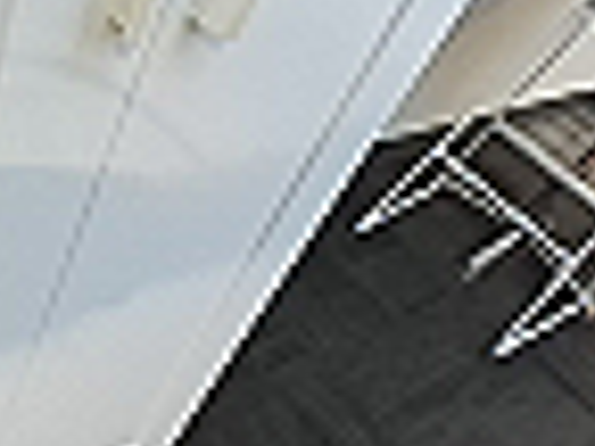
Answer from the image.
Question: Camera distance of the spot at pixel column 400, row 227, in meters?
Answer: 2.17 meters

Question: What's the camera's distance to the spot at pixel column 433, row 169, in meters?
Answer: 2.50 meters

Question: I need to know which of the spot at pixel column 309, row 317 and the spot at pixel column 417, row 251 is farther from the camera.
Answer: The spot at pixel column 417, row 251

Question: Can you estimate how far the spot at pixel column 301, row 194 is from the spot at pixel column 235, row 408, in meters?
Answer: 0.72 meters

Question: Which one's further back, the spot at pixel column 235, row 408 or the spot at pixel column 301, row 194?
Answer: The spot at pixel column 235, row 408

